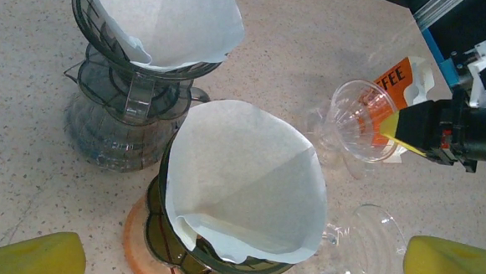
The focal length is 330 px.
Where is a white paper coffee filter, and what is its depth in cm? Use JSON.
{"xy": [247, 188], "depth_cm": 23.7}
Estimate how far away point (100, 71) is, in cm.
25.9
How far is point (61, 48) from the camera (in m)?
0.36
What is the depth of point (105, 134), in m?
0.28
